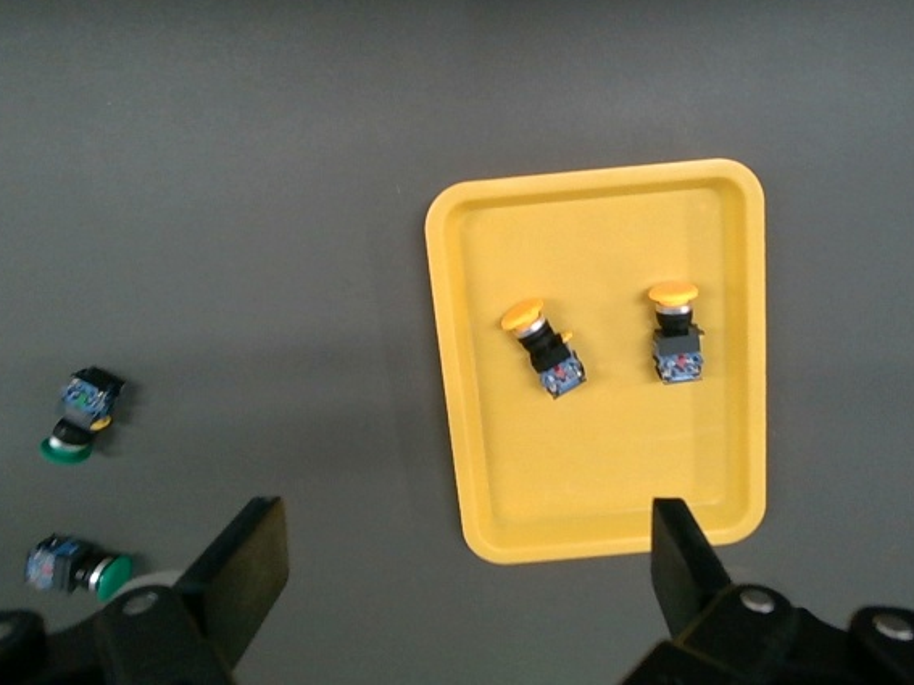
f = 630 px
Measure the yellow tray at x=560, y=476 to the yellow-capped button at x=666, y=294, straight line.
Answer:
19.3 cm.
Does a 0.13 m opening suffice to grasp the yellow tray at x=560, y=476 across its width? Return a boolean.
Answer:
False
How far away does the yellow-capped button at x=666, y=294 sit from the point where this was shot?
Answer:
50.6 cm.
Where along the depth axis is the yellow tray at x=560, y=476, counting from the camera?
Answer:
56.7 cm.
